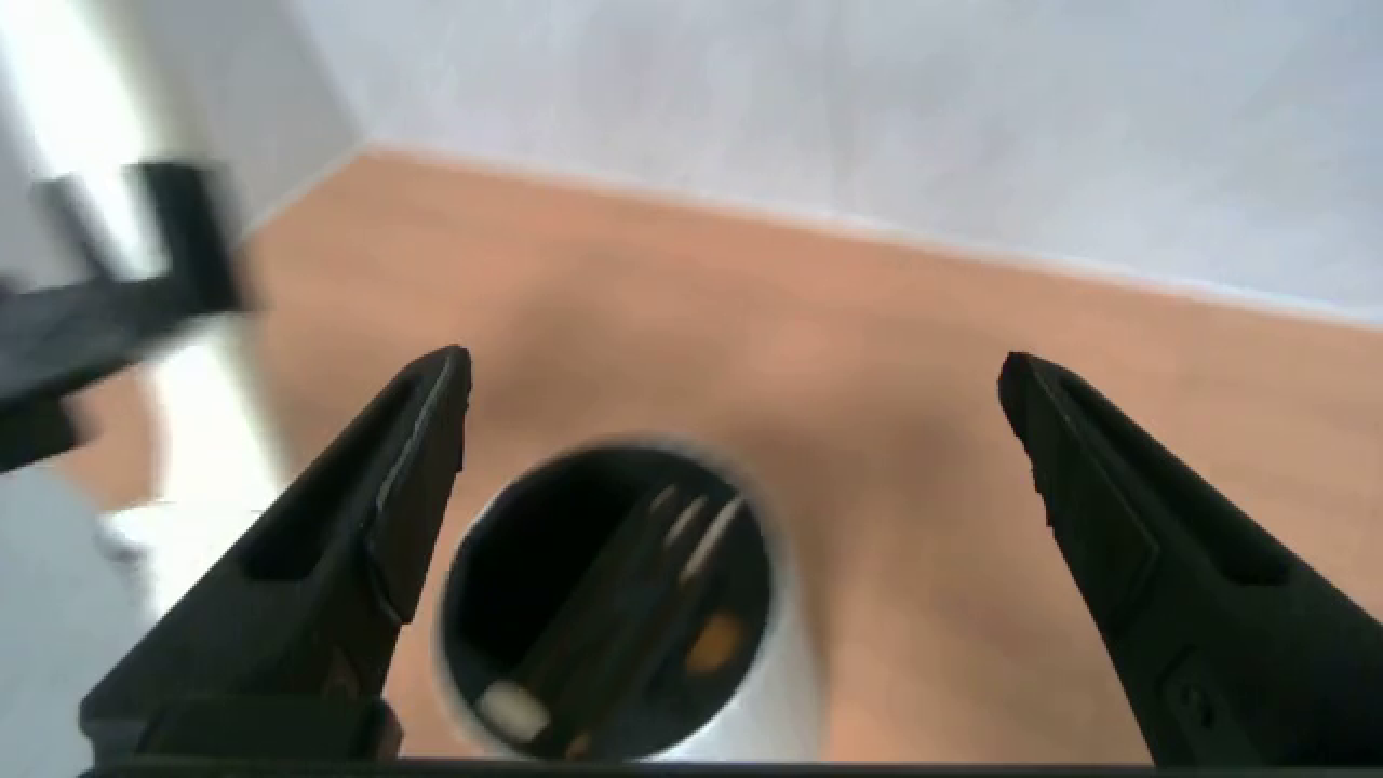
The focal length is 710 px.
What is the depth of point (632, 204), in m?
0.823
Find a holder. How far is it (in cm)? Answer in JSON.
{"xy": [647, 647], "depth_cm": 26.3}
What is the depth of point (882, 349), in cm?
62.7
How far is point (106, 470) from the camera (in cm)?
75.0
